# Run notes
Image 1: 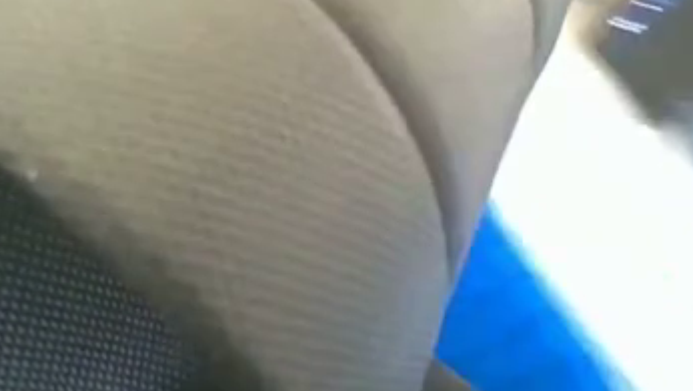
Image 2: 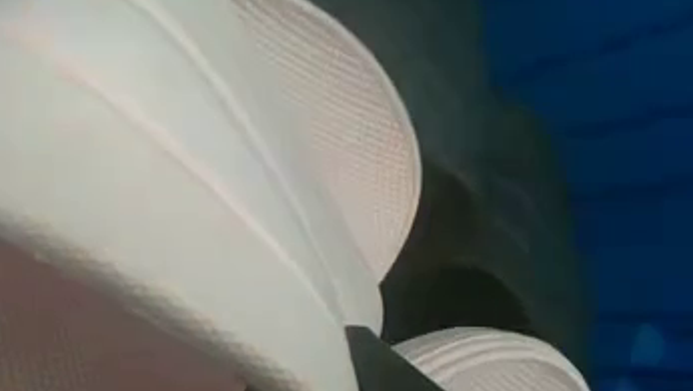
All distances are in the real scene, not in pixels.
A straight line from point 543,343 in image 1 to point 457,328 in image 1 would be 0.2ft long.
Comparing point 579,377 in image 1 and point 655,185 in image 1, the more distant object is point 655,185 in image 1.
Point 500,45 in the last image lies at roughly 0.9ft from the camera.
